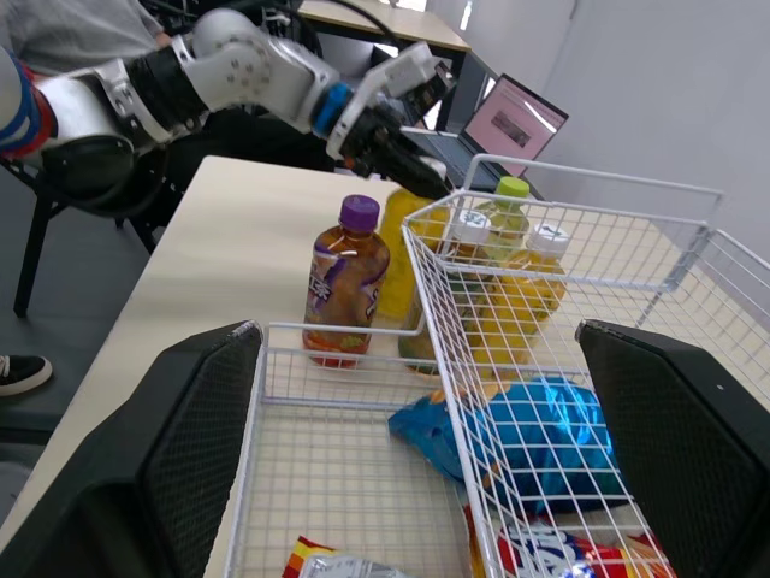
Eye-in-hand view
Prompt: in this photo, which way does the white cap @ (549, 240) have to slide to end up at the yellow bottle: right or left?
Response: left

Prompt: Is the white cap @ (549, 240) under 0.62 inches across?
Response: no

